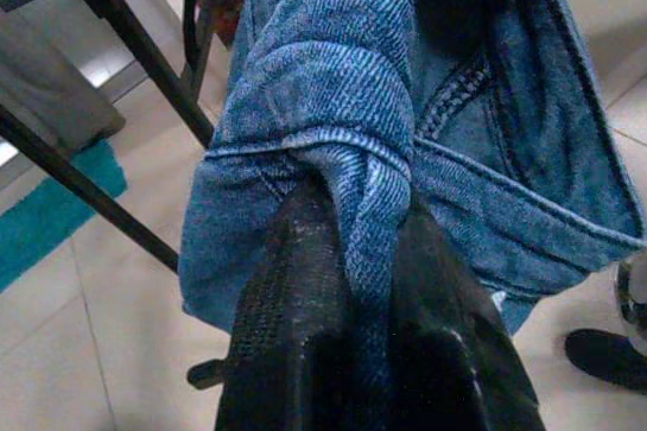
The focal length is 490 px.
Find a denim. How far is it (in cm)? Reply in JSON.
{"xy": [397, 74], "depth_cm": 8.1}
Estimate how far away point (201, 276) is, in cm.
12.7
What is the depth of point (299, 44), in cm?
8.2
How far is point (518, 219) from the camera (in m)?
0.112
